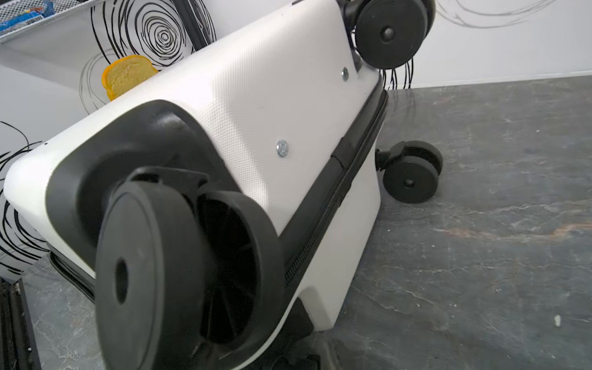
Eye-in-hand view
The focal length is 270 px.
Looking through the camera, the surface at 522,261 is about 10 in away.
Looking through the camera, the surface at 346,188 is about 9 in away.
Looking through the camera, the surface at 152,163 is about 5 in away.
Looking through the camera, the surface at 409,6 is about 10 in away.
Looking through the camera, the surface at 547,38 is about 17 in away.
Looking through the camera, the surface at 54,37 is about 23 in away.
